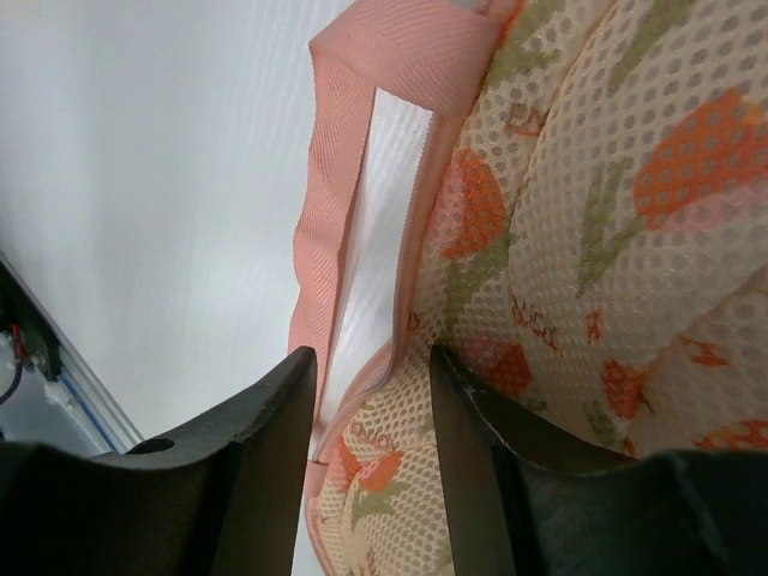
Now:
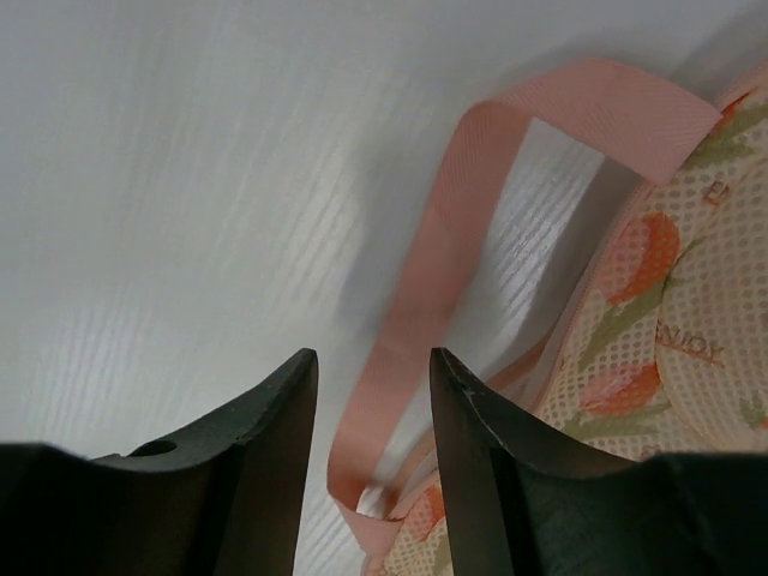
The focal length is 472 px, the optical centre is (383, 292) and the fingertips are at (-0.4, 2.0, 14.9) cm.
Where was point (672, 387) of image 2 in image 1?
[538, 378]
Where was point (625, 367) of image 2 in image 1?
[488, 339]
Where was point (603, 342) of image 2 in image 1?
[459, 302]
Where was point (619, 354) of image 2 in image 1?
[477, 320]
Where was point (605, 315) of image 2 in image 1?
[448, 270]
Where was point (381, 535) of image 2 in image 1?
[313, 478]
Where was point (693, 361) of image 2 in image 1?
[542, 346]
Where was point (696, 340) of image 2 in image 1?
[539, 316]
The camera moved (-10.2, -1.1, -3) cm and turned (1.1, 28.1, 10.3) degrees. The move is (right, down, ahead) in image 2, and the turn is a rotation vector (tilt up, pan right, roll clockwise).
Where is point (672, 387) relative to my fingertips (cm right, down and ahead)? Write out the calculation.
Match in image 1: (538, 378)
Lens distortion: small
With the camera's turn undone = (538, 378) rotated by (-1.1, -28.1, -10.3) degrees = (315, 376)
Parallax in x = 315 - 672 = -357 px
Pixels from centre = 315 - 383 = -68 px
Depth = (focal length * move right - pixels from centre * move ahead) / parallax = (472 * (-10.2) - (-68) * (-3)) / (-357) = (-4814.4 - 204) / (-357) = -5018.4 / (-357) = 14.1 cm
Right of the camera ~ 8.8 cm
Down from the camera ~ 2.9 cm
Offset = (right, down, depth) - fingertips = (8.8, 2.9, 14.1) - (-0.4, 2.0, 14.9) = (9.2, 0.9, -0.8) cm
Between the fingers? no
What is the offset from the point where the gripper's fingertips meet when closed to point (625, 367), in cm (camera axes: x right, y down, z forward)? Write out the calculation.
Match in image 1: (488, 339)
Lens distortion: small
With the camera's turn undone = (488, 339) rotated by (-1.1, -28.1, -10.3) degrees = (261, 350)
Parallax in x = 261 - 625 = -364 px
Pixels from centre = 261 - 383 = -122 px
Depth = (focal length * move right - pixels from centre * move ahead) / parallax = (472 * (-10.2) - (-122) * (-3)) / (-364) = (-4814.4 - 366) / (-364) = -5180.4 / (-364) = 14.2 cm
Right of the camera = (x - centre x) * depth / focal length = (625 - 383) * 14.2 / 472 = 7.3 cm
Down from the camera = (y - centre y) * depth / focal length = (367 - 292) * 14.2 / 472 = 2.3 cm
Offset = (right, down, depth) - fingertips = (7.3, 2.3, 14.2) - (-0.4, 2.0, 14.9) = (7.7, 0.3, -0.7) cm
Between the fingers? no
